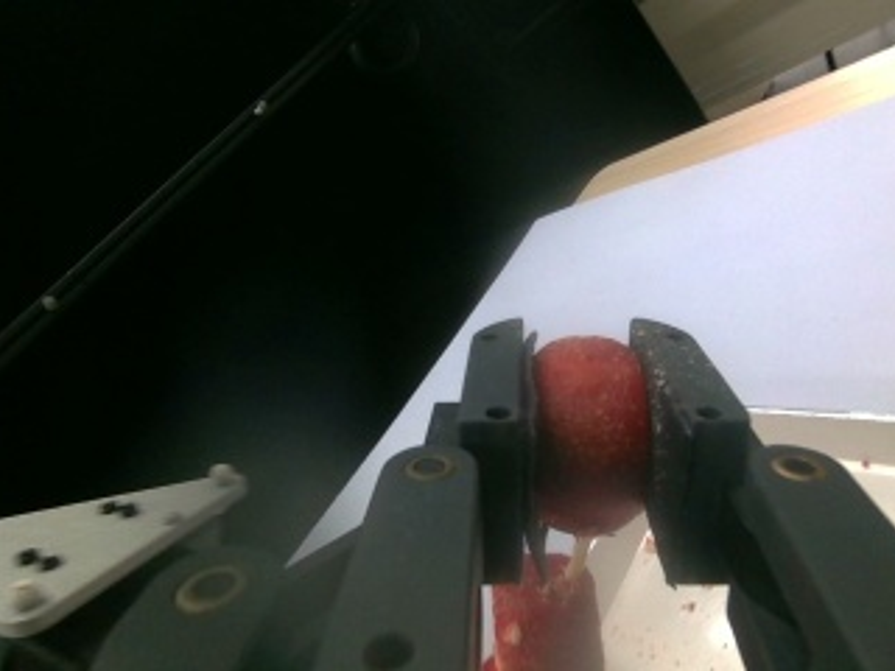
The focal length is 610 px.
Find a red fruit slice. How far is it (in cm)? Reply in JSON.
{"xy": [591, 384], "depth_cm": 9.4}
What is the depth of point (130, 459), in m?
0.96
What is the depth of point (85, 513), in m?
0.16
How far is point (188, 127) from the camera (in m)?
1.04
